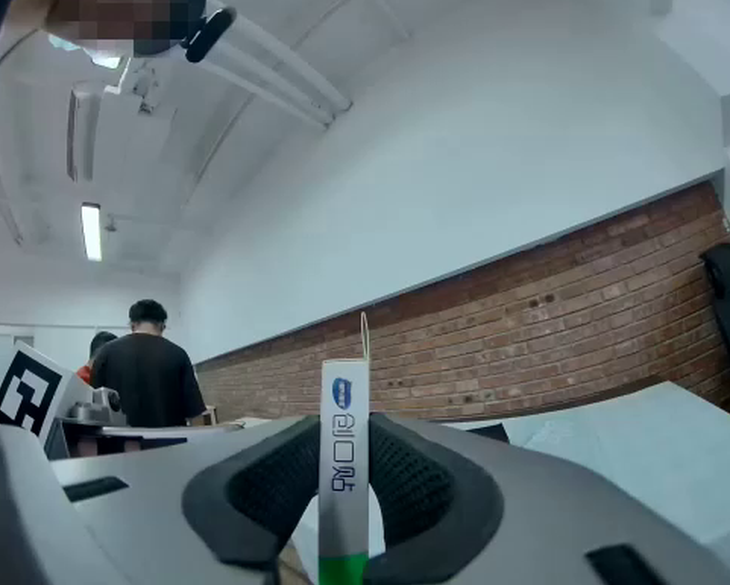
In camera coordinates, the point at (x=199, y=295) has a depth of 9 ft.
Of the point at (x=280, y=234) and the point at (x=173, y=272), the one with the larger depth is the point at (x=173, y=272).
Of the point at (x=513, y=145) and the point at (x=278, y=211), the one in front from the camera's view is the point at (x=513, y=145).
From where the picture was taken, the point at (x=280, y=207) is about 6 ft away.
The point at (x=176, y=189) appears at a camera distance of 6 ft.
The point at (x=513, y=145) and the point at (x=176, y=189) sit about 10 ft from each other.
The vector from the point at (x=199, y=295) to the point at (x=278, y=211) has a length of 6 ft.
